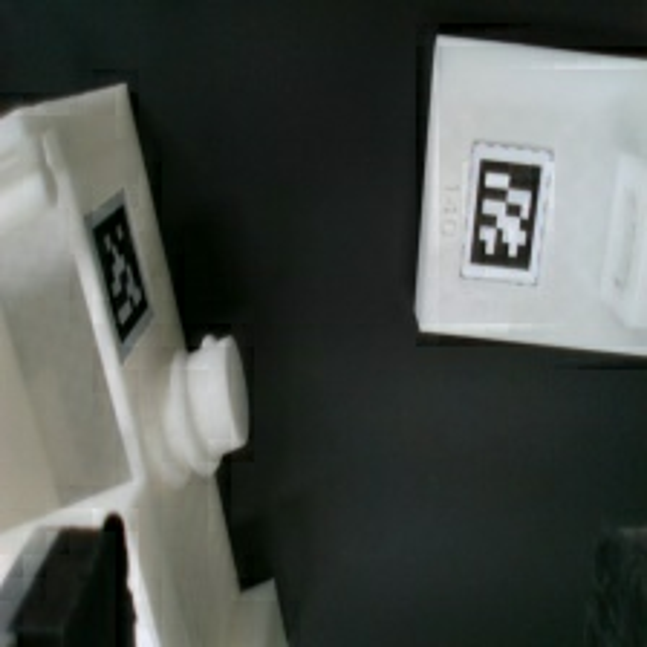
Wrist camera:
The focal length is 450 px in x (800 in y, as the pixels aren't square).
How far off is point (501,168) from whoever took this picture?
Approx. 5.9 in.
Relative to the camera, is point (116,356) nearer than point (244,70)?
Yes.
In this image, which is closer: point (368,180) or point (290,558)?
Point (368,180).
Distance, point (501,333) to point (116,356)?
Approx. 4.8 in.
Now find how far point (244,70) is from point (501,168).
Approx. 3.5 in.
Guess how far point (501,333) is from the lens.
Approx. 6.3 in.
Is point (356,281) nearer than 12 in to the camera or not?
Yes.
